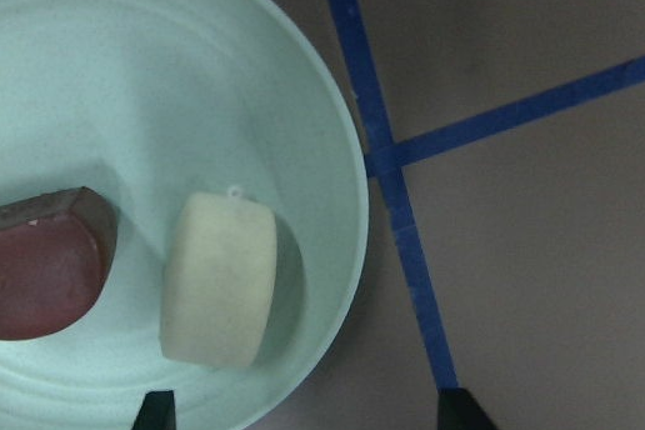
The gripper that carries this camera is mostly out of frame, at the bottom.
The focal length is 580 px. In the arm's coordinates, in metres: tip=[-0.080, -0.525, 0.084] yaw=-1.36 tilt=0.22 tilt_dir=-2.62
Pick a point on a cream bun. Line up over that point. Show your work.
Cream bun: at (223, 278)
Going straight down, the gripper lands at: (277, 295)
Error right in the picture ≈ -0.021 m
Error up in the picture ≈ 0.016 m
Picture right, in the arm's axes = (cos(yaw), sin(yaw)) = (cos(-1.36), sin(-1.36)) = (0.209, -0.978)
Picture up, in the arm's axes = (-sin(yaw), cos(yaw)) = (0.978, 0.209)
Move = error right * picture right + error up * picture up = -0.021 * (0.209, -0.978) + 0.016 * (0.978, 0.209) = (0.011, 0.024) m
Target = tip + move = (-0.080, -0.525) + (0.011, 0.024) = (-0.069, -0.501) m
Length of the move = sqrt(0.011^2 + 0.024^2) = 0.026 m
Lined up before the move (within 0.02 m)? 0.026 >= 0.02, so no
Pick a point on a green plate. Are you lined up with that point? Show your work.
Green plate: at (106, 18)
Going straight down, the gripper lands at: (277, 295)
Error right in the picture ≈ -0.058 m
Error up in the picture ≈ 0.106 m
Picture right, in the arm's axes = (cos(yaw), sin(yaw)) = (cos(-1.36), sin(-1.36)) = (0.209, -0.978)
Picture up, in the arm's axes = (-sin(yaw), cos(yaw)) = (0.978, 0.209)
Move = error right * picture right + error up * picture up = -0.058 * (0.209, -0.978) + 0.106 * (0.978, 0.209) = (0.092, 0.079) m
Target = tip + move = (-0.080, -0.525) + (0.092, 0.079) = (0.012, -0.446) m
Length of the move = sqrt(0.092^2 + 0.079^2) = 0.121 m
Lined up (within 0.02 m)? 0.121 >= 0.02, so no
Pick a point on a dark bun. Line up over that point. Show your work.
Dark bun: at (11, 278)
Going straight down, the gripper lands at: (277, 295)
Error right in the picture ≈ -0.088 m
Error up in the picture ≈ 0.027 m
Picture right, in the arm's axes = (cos(yaw), sin(yaw)) = (cos(-1.36), sin(-1.36)) = (0.209, -0.978)
Picture up, in the arm's axes = (-sin(yaw), cos(yaw)) = (0.978, 0.209)
Move = error right * picture right + error up * picture up = -0.088 * (0.209, -0.978) + 0.027 * (0.978, 0.209) = (0.008, 0.092) m
Target = tip + move = (-0.080, -0.525) + (0.008, 0.092) = (-0.072, -0.433) m
Length of the move = sqrt(0.008^2 + 0.092^2) = 0.092 m
Lined up before the move (within 0.02 m)? 0.092 >= 0.02, so no
